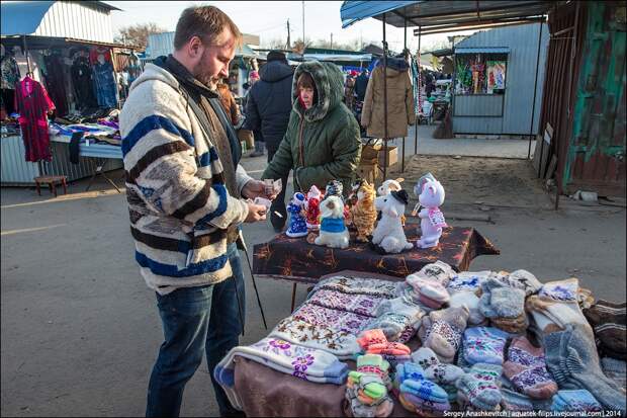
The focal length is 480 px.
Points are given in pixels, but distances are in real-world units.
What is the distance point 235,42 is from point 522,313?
1546 mm

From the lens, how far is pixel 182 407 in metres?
2.64

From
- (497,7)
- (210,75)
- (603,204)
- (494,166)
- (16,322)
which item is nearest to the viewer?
(16,322)

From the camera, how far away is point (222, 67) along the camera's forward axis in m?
1.90

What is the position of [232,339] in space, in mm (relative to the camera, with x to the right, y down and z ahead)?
(-378, 605, 2244)

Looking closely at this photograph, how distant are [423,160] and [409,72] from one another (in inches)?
90.8

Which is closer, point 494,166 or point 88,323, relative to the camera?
point 88,323

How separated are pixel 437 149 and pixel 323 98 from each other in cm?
768

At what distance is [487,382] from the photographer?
1.58m

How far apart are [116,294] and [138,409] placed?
166 cm

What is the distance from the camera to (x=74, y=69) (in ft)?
30.5

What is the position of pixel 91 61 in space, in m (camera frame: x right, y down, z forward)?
(-4.26, -2.84, 9.30)

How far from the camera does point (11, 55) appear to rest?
8.36 meters

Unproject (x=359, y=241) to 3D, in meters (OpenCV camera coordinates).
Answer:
(0.28, 0.20, 2.99)

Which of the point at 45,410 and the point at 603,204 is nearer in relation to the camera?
the point at 45,410

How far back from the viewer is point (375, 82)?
24.4 feet

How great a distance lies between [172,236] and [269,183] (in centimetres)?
69

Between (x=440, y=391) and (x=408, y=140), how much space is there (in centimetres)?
1142

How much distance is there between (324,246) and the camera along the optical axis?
2.89 meters

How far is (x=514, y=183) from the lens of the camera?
24.0ft

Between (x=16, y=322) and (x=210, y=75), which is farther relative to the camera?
(x=210, y=75)

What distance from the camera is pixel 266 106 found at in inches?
220

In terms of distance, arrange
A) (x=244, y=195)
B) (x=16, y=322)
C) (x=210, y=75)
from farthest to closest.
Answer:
(x=244, y=195) > (x=210, y=75) > (x=16, y=322)
